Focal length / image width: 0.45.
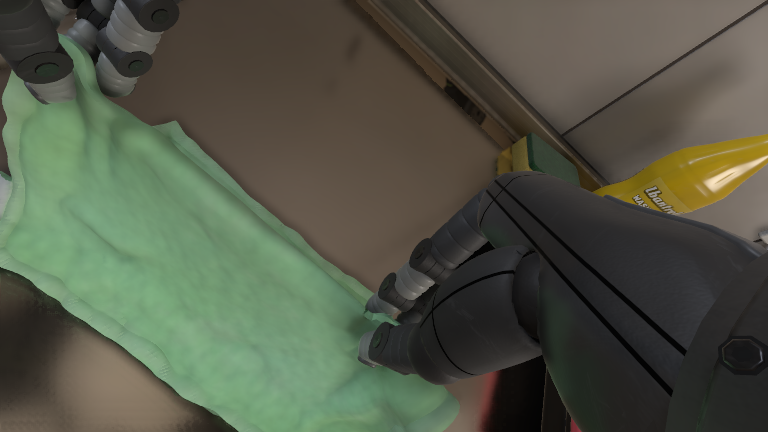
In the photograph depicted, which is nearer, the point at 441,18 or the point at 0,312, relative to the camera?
the point at 0,312

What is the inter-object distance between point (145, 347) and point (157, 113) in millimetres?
144

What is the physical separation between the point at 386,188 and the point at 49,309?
22.5 cm

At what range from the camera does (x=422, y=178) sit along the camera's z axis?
0.35 meters

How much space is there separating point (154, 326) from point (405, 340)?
0.438 ft

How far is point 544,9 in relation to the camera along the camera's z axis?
15.97 inches

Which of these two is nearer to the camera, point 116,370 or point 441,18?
point 116,370

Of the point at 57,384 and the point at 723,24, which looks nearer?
the point at 57,384

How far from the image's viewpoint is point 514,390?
0.29 metres

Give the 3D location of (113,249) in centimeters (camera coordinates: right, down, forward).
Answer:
(-12.7, 1.6, 16.7)

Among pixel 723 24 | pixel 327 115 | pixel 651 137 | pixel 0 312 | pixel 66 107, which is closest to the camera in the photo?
pixel 66 107

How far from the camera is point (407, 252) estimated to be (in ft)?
0.96

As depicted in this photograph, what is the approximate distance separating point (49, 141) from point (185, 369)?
113 millimetres

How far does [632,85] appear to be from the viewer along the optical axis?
0.43 m

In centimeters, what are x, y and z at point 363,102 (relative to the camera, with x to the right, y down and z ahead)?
(-2.0, -11.0, 34.7)

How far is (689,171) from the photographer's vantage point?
38.6 centimetres

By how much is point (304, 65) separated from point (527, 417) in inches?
13.96

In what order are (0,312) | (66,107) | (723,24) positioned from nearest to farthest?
(66,107)
(0,312)
(723,24)

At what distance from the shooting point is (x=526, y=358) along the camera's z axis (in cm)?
7.8

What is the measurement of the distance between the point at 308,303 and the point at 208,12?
269mm

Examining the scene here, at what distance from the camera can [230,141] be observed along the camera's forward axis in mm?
247

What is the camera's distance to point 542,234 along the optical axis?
7.6cm

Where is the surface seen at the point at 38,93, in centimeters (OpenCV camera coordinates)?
(-11.2, -4.0, 11.6)
